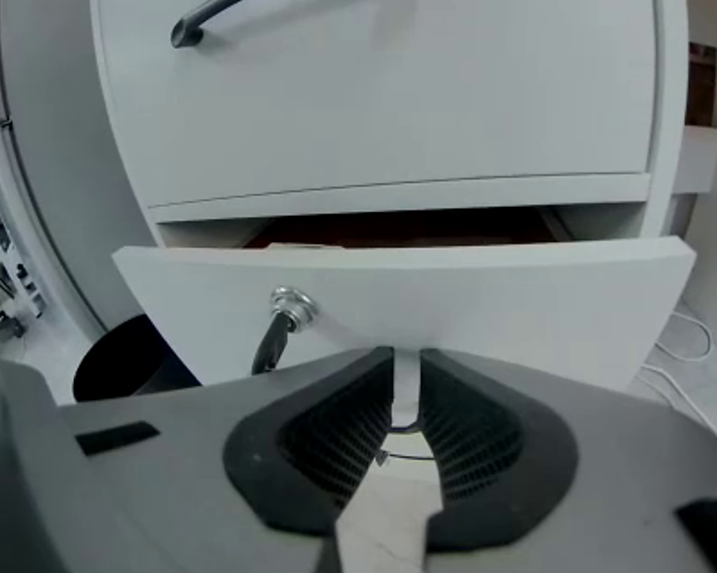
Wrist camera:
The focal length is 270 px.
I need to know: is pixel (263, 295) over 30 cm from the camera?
Nope.
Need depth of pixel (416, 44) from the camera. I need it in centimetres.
6.5
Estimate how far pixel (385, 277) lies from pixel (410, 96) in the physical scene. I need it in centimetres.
6.7
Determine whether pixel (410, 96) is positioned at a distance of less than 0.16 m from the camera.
Yep.
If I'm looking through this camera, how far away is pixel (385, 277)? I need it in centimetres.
10.0
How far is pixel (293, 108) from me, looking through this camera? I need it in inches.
3.7
